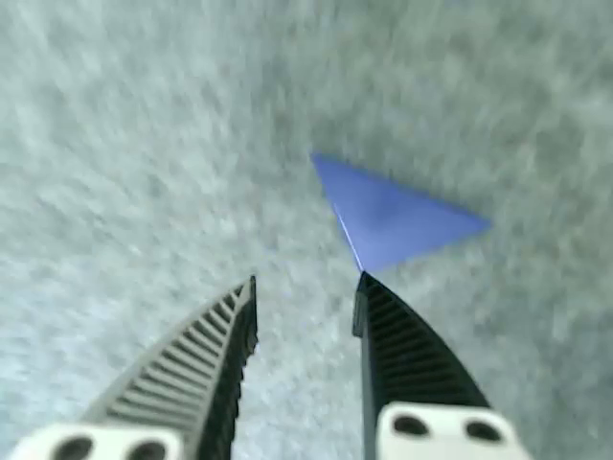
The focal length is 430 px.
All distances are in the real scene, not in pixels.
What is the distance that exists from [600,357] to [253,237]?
0.494 feet

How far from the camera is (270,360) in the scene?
0.563 ft

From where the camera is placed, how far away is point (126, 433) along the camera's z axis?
7.0cm

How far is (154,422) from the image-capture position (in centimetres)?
7.6

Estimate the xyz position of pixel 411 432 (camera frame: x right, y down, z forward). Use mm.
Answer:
(19, 35, 75)

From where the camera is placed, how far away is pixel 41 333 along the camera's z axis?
161 millimetres

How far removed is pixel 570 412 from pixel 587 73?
14.4 cm

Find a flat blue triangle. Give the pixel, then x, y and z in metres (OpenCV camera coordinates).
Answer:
(392, 218), at (0.032, -0.002, 0.148)

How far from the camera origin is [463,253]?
15.6cm

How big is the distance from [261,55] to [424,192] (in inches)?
2.67

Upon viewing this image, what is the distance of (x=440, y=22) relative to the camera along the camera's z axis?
127 mm

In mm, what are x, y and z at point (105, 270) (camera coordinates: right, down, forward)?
(-66, 16, 151)

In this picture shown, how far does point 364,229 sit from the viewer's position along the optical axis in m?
0.15

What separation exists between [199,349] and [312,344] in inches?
3.29

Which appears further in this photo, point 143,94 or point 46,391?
point 46,391

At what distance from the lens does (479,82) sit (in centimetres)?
13.3

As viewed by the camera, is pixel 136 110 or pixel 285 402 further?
pixel 285 402
